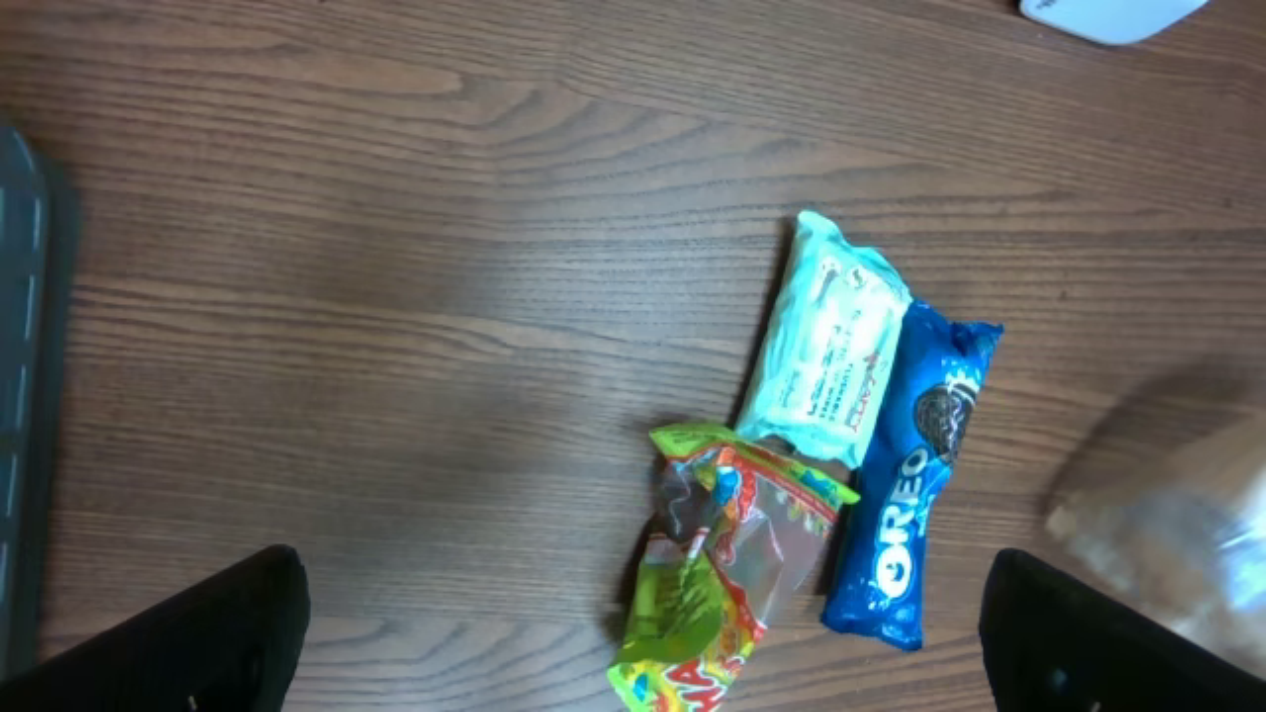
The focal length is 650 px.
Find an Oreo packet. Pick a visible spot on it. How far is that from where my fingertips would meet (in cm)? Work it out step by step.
Where the fingertips would meet: at (629, 585), depth ≈ 9.5 cm
Oreo packet: at (946, 347), depth ≈ 34.4 cm
Forward = object depth - fingertip depth = 34.4 - 9.5 = 24.9 cm
Right of the fingertips ≈ 16.8 cm
Down from the fingertips ≈ -4.0 cm
Total distance = √(forward² + right² + down²) = √(24.9² + 16.8² + (-4.0)²) = 30.3 cm
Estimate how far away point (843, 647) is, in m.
0.388
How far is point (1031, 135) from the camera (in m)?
0.390
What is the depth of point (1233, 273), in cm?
42.6
